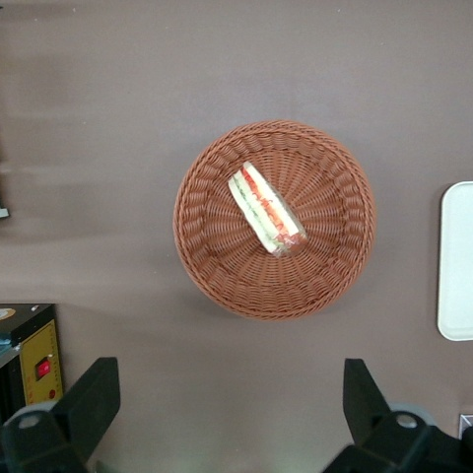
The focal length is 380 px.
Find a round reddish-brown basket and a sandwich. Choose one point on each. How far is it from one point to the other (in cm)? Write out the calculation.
Round reddish-brown basket: at (211, 256), depth ≈ 60.3 cm
Sandwich: at (265, 209), depth ≈ 50.3 cm
Offset across the image ≈ 10.7 cm
Depth offset = 60.3 − 50.3 = 10.0 cm
Distance = √(offset across the image² + depth offset²) = √(10.7² + 10.0²) = 14.6 cm
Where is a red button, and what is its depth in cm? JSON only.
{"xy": [41, 367], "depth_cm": 57.8}
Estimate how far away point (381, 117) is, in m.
0.582
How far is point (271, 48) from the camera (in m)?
0.564
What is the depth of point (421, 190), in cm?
60.3
